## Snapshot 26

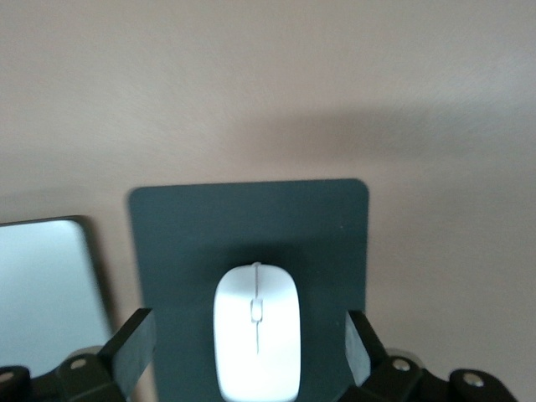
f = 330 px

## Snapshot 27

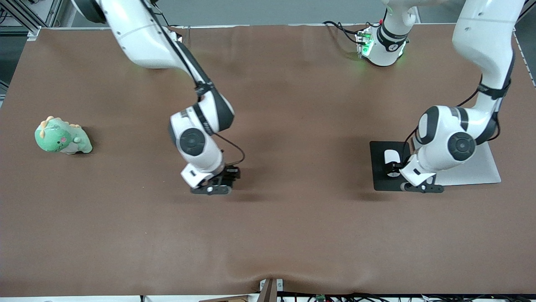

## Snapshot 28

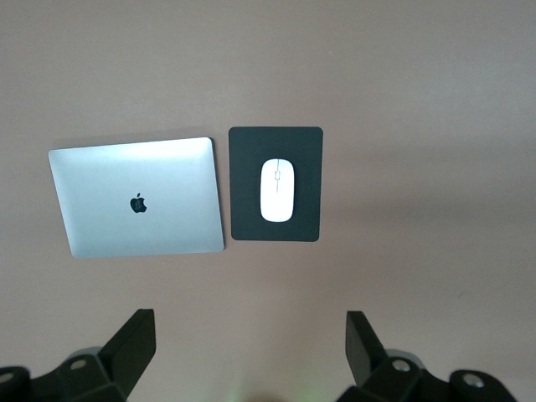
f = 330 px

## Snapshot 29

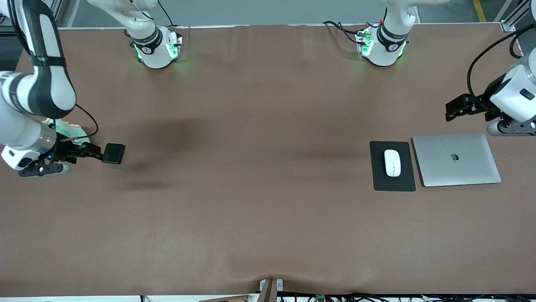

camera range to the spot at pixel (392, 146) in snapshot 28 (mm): 559
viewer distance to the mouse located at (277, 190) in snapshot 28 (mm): 562
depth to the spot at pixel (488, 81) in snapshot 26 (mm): 201
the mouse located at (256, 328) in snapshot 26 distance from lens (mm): 214
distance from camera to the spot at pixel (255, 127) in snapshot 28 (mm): 562
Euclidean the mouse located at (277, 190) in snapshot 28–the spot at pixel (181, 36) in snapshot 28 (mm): 301
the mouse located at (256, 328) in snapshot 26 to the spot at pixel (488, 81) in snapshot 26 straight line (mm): 216
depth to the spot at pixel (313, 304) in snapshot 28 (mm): 634
